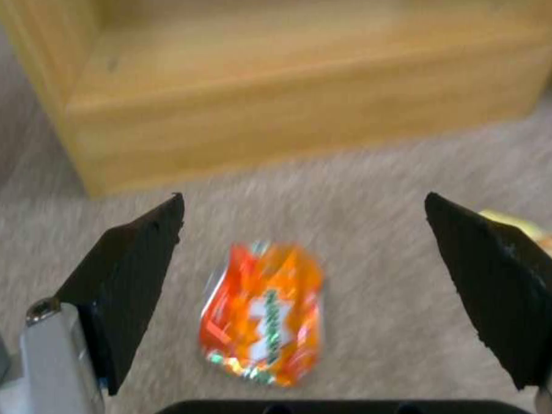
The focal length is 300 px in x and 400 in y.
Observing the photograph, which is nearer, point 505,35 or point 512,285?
point 512,285

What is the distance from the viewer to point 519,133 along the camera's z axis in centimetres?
42.5

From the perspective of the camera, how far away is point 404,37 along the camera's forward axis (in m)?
0.394

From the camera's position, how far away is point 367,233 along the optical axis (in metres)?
0.350

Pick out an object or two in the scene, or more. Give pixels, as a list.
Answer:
- crushed can [261, 314]

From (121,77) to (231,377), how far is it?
0.905ft

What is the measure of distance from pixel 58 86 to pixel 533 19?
0.582m

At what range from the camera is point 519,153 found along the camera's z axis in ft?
1.331

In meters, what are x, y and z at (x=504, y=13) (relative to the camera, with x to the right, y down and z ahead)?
(0.325, -0.207, 0.411)

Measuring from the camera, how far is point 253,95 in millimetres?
360

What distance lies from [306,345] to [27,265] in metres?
0.319

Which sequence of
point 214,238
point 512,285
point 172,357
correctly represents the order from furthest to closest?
point 214,238
point 172,357
point 512,285

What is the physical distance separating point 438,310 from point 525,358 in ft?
0.808

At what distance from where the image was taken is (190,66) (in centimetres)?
35.8

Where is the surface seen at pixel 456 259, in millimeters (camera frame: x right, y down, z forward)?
(66, 14, 106)

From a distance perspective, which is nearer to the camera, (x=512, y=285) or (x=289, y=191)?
(x=512, y=285)

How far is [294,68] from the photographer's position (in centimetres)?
35.2

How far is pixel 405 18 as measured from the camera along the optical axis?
424mm
